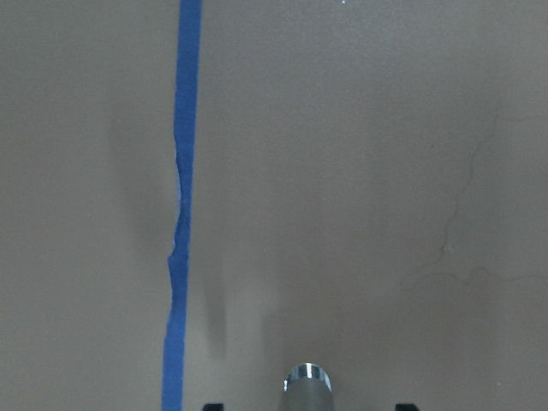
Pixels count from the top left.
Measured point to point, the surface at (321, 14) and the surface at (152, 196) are 112 millimeters apart.
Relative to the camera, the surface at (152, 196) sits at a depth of 185 millimeters.
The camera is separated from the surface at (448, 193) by 177 millimeters.
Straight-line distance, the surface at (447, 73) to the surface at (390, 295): 102 millimeters.
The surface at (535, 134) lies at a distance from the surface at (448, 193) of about 45 millimeters.
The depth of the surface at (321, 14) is 175 millimeters.
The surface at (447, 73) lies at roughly 174 millimeters from the camera.
